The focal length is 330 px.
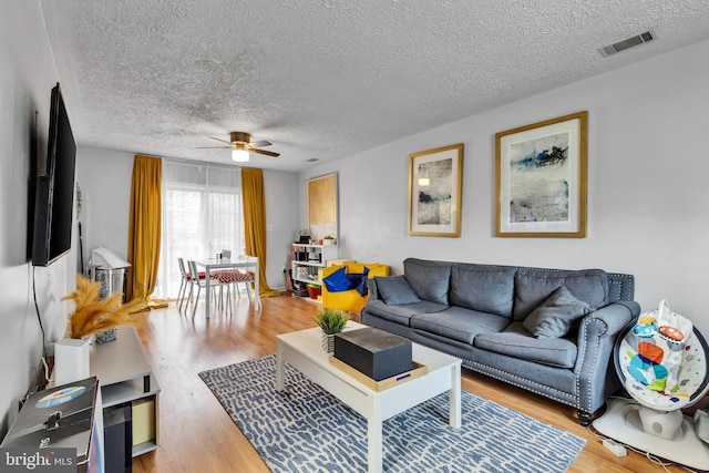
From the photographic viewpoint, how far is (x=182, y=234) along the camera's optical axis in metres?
5.66

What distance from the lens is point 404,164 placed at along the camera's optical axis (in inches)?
176

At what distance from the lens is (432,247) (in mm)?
4066

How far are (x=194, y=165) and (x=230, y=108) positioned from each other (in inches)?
113

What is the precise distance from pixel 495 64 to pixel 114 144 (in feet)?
16.4

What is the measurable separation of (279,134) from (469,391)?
11.6 feet

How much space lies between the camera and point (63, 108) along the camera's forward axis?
5.07ft

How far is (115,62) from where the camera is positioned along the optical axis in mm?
2426

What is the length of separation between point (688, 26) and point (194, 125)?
4.29 meters

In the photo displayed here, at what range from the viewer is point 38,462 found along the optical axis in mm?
837

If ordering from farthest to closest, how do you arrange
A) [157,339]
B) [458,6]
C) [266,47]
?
[157,339], [266,47], [458,6]

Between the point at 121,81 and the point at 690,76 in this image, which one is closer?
the point at 690,76

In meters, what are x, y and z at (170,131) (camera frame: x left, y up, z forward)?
(2.25, 1.29, 4.01)

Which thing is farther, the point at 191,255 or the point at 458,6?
the point at 191,255

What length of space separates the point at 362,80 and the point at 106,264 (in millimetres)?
4340

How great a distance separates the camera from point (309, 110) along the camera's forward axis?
134 inches

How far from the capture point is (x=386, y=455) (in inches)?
69.9

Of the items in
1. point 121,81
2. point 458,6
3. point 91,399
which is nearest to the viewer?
point 91,399

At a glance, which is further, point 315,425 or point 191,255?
point 191,255

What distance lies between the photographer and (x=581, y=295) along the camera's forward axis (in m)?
2.57

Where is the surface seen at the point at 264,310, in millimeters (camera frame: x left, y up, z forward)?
(1371, -1127, 4980)

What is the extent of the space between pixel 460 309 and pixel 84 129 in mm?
4833

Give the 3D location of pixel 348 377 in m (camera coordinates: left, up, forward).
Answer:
(0.03, -0.75, 1.75)
